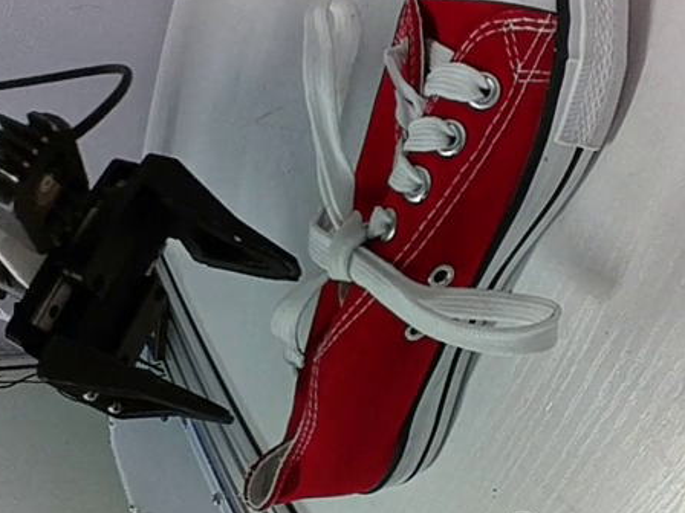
**Between pixel (52, 255) and pixel (344, 274), which is nearer the lens?**
Pixel (344, 274).

**Estimate the depth separation of pixel (3, 509) relative to pixel (670, 167). No need to be exact. Spell it out.**
One hundred twenty-two centimetres.

**What's the spatial distance between pixel (451, 388) and pixel (211, 322)? No need to be exact. Spell it out.**
Twenty-nine centimetres.

**how far apart pixel (543, 216) and pixel (52, 255)
No need to be exact. Spell it out.**
Twenty centimetres.

**Estimate depth: pixel (543, 216). No need to be exact. Spell it out.**
Sixteen centimetres.

**distance pixel (670, 167) and pixel (3, 509)
No need to be exact. Spell it out.**
One hundred ninety-one centimetres.

**Tell me by how much pixel (211, 322) is farther from the camera than pixel (451, 388). No need to be exact. Spell it out.**
Twenty-four centimetres.

